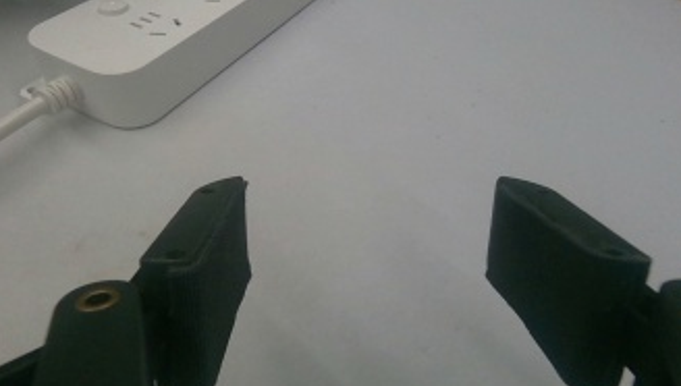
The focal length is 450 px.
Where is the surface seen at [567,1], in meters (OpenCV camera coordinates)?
(0.171, -0.145, 0.342)

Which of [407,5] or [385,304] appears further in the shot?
[407,5]

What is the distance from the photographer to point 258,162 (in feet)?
0.664

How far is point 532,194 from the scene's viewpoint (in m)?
0.091

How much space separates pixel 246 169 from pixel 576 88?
195 mm

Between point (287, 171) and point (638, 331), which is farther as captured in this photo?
point (287, 171)

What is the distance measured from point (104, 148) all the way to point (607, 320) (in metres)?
0.201

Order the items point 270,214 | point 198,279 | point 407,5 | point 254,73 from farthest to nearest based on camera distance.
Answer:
point 407,5 > point 254,73 > point 270,214 > point 198,279

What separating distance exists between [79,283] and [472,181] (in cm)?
16.4

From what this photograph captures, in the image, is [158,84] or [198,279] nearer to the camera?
[198,279]

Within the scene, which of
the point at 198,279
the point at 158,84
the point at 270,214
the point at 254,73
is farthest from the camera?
the point at 254,73

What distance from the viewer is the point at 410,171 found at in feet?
0.680

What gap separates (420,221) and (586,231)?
0.367ft

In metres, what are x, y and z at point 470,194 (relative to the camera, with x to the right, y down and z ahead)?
(0.057, 0.000, 0.201)

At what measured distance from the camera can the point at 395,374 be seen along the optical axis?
0.146 metres

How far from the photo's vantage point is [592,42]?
301mm

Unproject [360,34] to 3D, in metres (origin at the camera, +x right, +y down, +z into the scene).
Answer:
(0.012, -0.101, 0.285)

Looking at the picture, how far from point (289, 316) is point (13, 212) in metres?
0.119

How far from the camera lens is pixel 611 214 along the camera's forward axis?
0.656 feet

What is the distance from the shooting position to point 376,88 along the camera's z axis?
24.8cm

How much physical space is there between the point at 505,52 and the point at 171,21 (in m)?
0.198

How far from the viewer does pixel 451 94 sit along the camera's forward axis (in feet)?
0.819

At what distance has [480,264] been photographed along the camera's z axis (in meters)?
0.177
